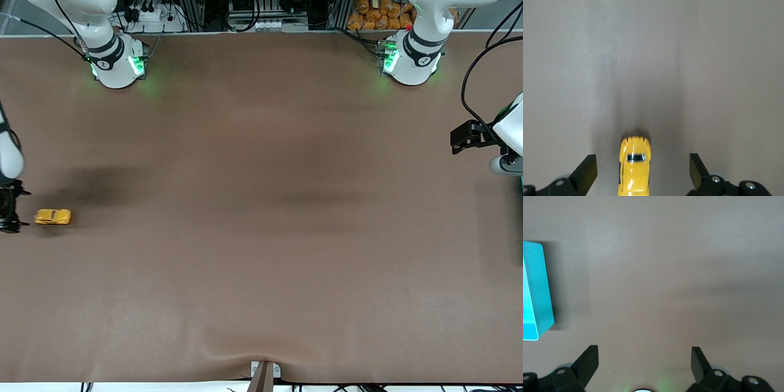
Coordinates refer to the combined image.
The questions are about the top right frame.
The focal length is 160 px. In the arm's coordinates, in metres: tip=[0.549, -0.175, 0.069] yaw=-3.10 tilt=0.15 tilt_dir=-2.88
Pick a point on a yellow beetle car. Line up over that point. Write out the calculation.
Yellow beetle car: at (634, 168)
Spot straight below the gripper: (640, 140)
Offset right in the image ≈ -0.010 m
Offset up in the image ≈ -0.032 m
Image right, in the arm's axes = (cos(yaw), sin(yaw)) = (cos(-3.10), sin(-3.10)) = (-0.999, -0.042)
Image up, in the arm's axes = (-sin(yaw), cos(yaw)) = (0.042, -0.999)
Move = offset right × image right + offset up × image up = -0.010 × (-0.999, -0.042) + (-0.032) × (0.042, -0.999) = (0.009, 0.032) m
Target = tip + move = (0.549, -0.175) + (0.009, 0.032) = (0.558, -0.143) m
Length of the move = √(0.009² + 0.032²) = 0.033 m
Lined up before the move (within 0.02 m)? 0.033 ≥ 0.02, so no
